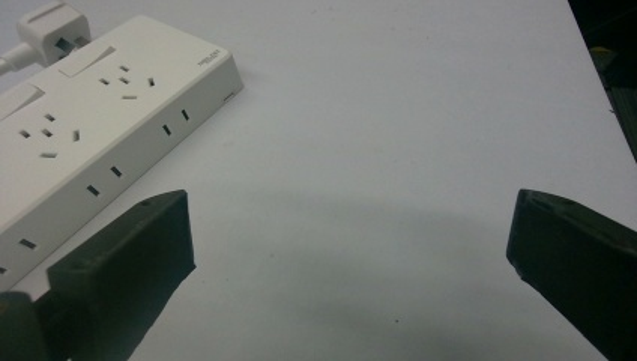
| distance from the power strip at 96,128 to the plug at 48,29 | 0.099m |
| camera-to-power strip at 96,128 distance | 0.154m |
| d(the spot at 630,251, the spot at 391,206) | 0.092m |
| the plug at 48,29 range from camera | 0.197m |
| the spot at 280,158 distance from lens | 0.168m |
